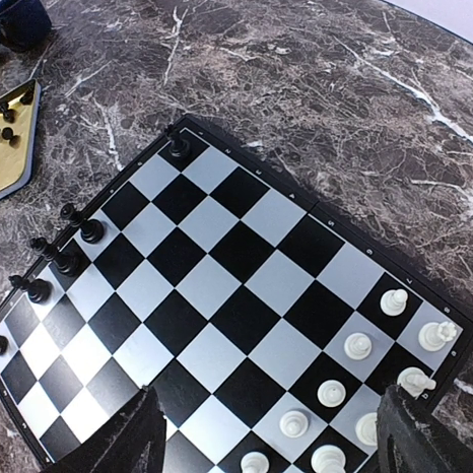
How far ahead, along the approach direction, is the gold tray @ column 9, row 160 from the gripper fingers? A rough figure will do.

25 centimetres.

Should you shift left or right to be lined up with the gold tray @ column 9, row 160?

The answer is left.

gripper to the black pawn @ column 92, row 229: go left or go right?

Going by the photo, left.

What is the current distance between the fingertips and the board @ column 223, row 289? A rough figure will do.

13 centimetres.

Quick one: depth of the black pawn @ column 92, row 229? A rough figure will do.

23 centimetres from the camera.

